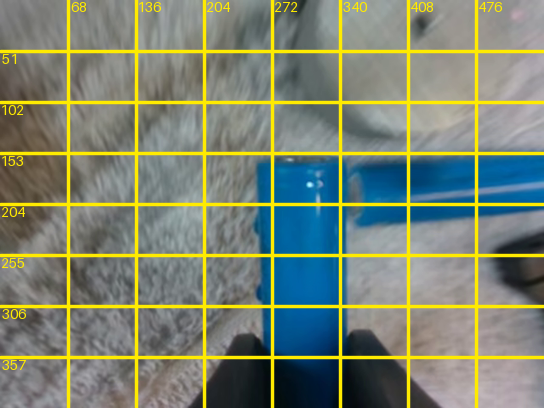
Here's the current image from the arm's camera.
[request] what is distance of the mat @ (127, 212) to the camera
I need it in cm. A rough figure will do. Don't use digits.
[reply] fourteen centimetres
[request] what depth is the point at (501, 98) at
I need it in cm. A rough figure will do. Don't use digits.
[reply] sixteen centimetres
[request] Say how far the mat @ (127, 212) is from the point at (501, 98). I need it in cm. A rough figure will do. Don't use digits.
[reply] twelve centimetres
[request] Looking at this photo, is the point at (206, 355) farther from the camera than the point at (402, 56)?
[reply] yep
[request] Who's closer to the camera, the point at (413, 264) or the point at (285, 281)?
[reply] the point at (285, 281)
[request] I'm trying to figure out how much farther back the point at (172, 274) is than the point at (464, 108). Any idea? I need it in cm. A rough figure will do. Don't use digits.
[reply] two centimetres
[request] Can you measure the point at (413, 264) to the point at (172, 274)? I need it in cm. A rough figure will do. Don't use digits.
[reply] seven centimetres
